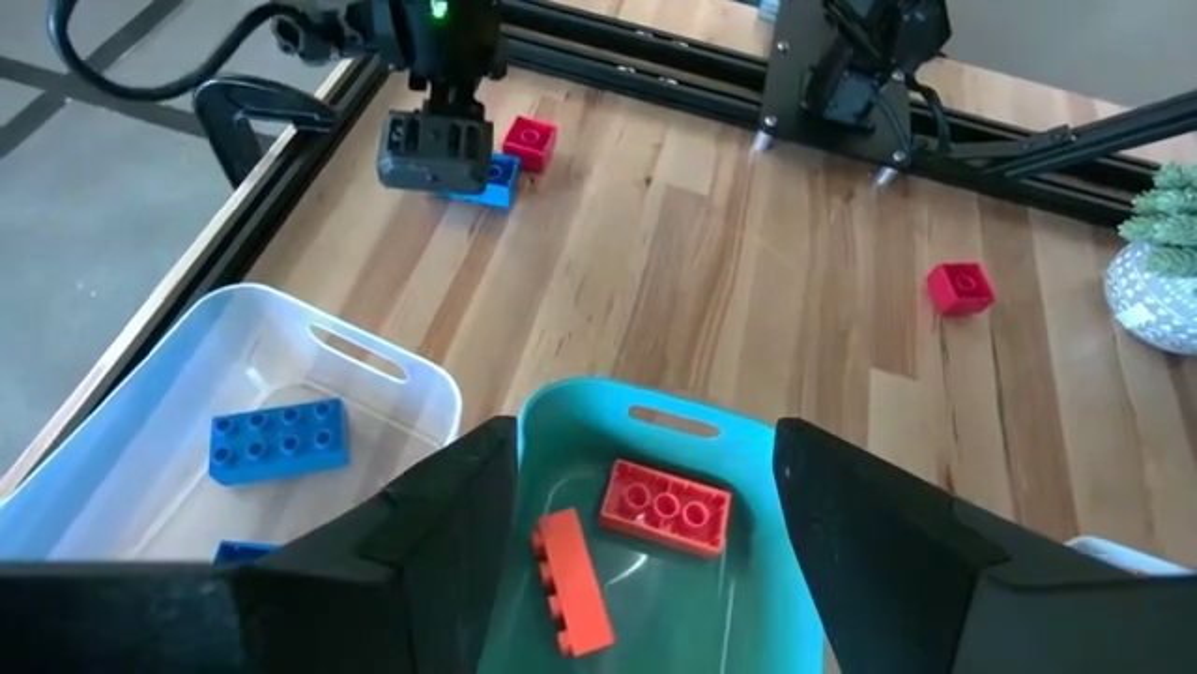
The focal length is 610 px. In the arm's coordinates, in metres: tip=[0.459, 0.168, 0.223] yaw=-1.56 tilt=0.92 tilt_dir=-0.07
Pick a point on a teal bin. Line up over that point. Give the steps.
Teal bin: at (717, 615)
Going straight down, the gripper lands at: (586, 617)
Offset right in the image ≈ 0.069 m
Offset up in the image ≈ 0.006 m
Image right, in the arm's axes = (cos(yaw), sin(yaw)) = (cos(-1.56), sin(-1.56)) = (0.011, -1.000)
Image up, in the arm's axes = (-sin(yaw), cos(yaw)) = (1.000, 0.011)
Move = offset right * image right + offset up * image up = 0.069 * (0.011, -1.000) + 0.006 * (1.000, 0.011) = (0.007, -0.069) m
New position = tip + move = (0.459, 0.168) + (0.007, -0.069) = (0.466, 0.099) m
Distance to move = sqrt(0.007^2 + (-0.069)^2) = 0.069 m
Already lined up (within 0.02 m)? 0.069 >= 0.02, so no
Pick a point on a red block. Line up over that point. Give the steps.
Red block: at (958, 283)
Going straight down, the gripper lands at: (586, 617)
Offset right in the image ≈ 0.255 m
Offset up in the image ≈ 0.215 m
Image right, in the arm's axes = (cos(yaw), sin(yaw)) = (cos(-1.56), sin(-1.56)) = (0.011, -1.000)
Image up, in the arm's axes = (-sin(yaw), cos(yaw)) = (1.000, 0.011)
Move = offset right * image right + offset up * image up = 0.255 * (0.011, -1.000) + 0.215 * (1.000, 0.011) = (0.218, -0.253) m
New position = tip + move = (0.459, 0.168) + (0.218, -0.253) = (0.677, -0.085) m
Distance to move = sqrt(0.218^2 + (-0.253)^2) = 0.334 m
Already lined up (within 0.02 m)? 0.334 >= 0.02, so no
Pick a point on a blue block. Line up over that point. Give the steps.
Blue block: at (275, 442)
Going straight down, the gripper lands at: (586, 617)
Offset right in the image ≈ -0.160 m
Offset up in the image ≈ 0.080 m
Image right, in the arm's axes = (cos(yaw), sin(yaw)) = (cos(-1.56), sin(-1.56)) = (0.011, -1.000)
Image up, in the arm's axes = (-sin(yaw), cos(yaw)) = (1.000, 0.011)
Move = offset right * image right + offset up * image up = -0.160 * (0.011, -1.000) + 0.080 * (1.000, 0.011) = (0.078, 0.161) m
New position = tip + move = (0.459, 0.168) + (0.078, 0.161) = (0.537, 0.329) m
Distance to move = sqrt(0.078^2 + 0.161^2) = 0.179 m
Already lined up (within 0.02 m)? 0.179 >= 0.02, so no
